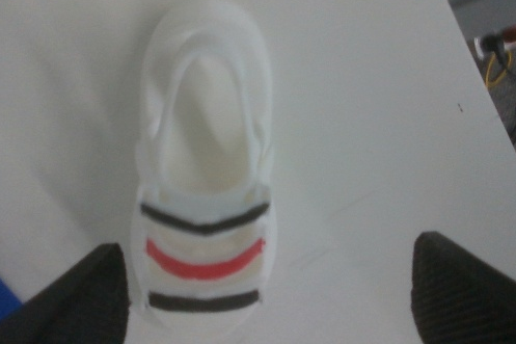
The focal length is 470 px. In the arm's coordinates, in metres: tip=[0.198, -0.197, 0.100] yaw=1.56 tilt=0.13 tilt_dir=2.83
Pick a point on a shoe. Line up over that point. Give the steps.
Shoe: at (204, 167)
Going straight down, the gripper lands at: (262, 209)
Gap right in the image ≈ -0.022 m
Gap up in the image ≈ 0.012 m
Image right, in the arm's axes = (cos(yaw), sin(yaw)) = (cos(1.56), sin(1.56)) = (0.011, 1.000)
Image up, in the arm's axes = (-sin(yaw), cos(yaw)) = (-1.000, 0.011)
Move = gap right · image right + gap up · image up = -0.022 · (0.011, 1.000) + 0.012 · (-1.000, 0.011) = (-0.012, -0.022) m
Target = tip + move = (0.198, -0.197) + (-0.012, -0.022) = (0.186, -0.219) m
Length of the move = √((-0.012)² + (-0.022)²) = 0.025 m
Lined up to begin with (within 0.02 m)? 0.025 ≥ 0.02, so no
